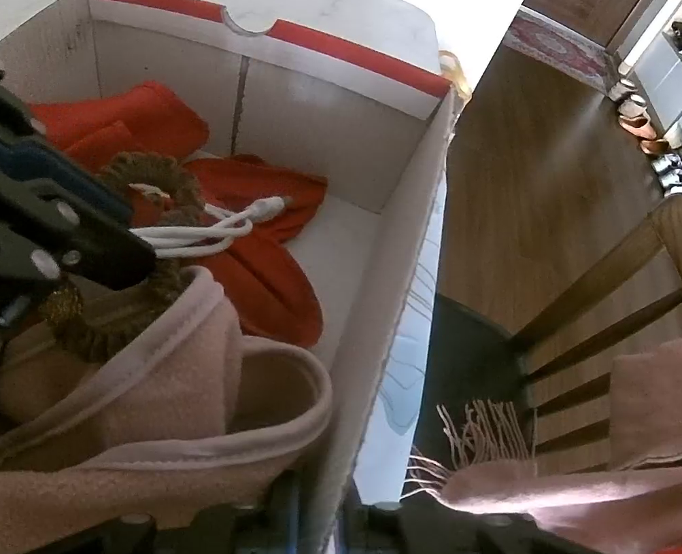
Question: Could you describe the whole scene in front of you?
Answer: I'm looking into an open box that holds red cloth, a pink fabric item with pale trim, a brown fuzzy band and a white cable. Beside the table is a wooden chair with a pink fringed cloth on it. Further back, there is a dark wood floor with a patterned rug and a row of shoes.

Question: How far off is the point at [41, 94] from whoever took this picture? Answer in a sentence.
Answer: The estimated depth of the point at [41, 94] from the camera is 24.1 centimetres.

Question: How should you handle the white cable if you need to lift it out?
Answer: I should grip the bundled cable gently and lift it slowly, without pinching its connector or snagging the fabric around it.

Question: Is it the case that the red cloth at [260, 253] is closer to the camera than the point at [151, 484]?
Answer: no

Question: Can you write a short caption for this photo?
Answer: An open cardboard box of fabric items and a cable sits on a table near a wooden chair.

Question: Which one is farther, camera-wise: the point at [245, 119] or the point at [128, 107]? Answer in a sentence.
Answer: Ranking the point at [245, 119] and the point at [128, 107] by depth, the farther comes out as the point at [245, 119].

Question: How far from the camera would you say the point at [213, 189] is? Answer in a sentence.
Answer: The point at [213, 189] lies at roughly 26.0 centimetres from the camera.

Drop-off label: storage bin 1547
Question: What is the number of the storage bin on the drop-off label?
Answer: The drop-off label gives storage bin 1547.

